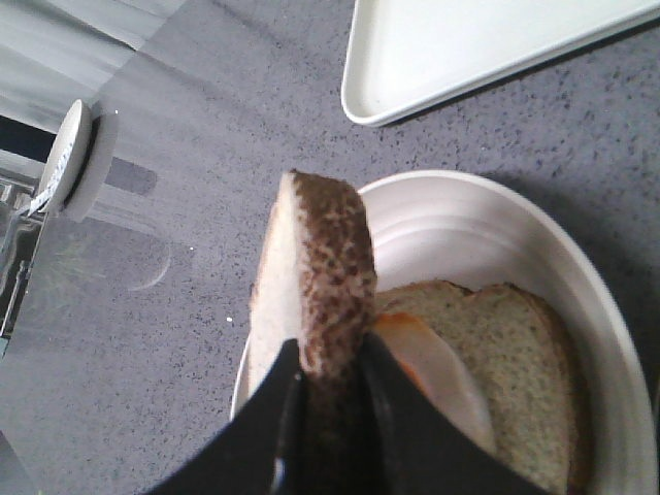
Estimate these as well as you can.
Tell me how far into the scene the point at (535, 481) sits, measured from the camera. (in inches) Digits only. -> 5
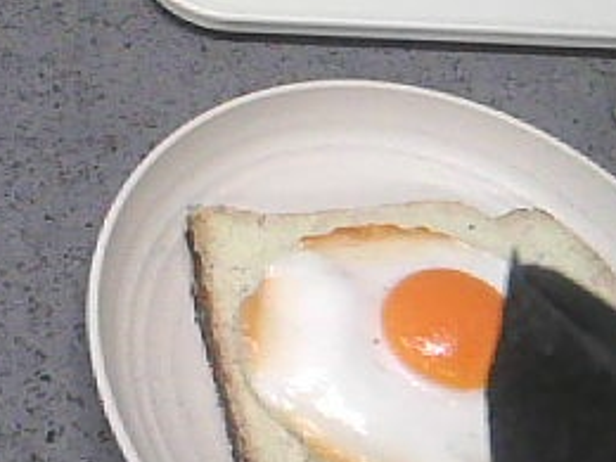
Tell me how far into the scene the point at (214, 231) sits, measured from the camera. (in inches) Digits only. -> 14
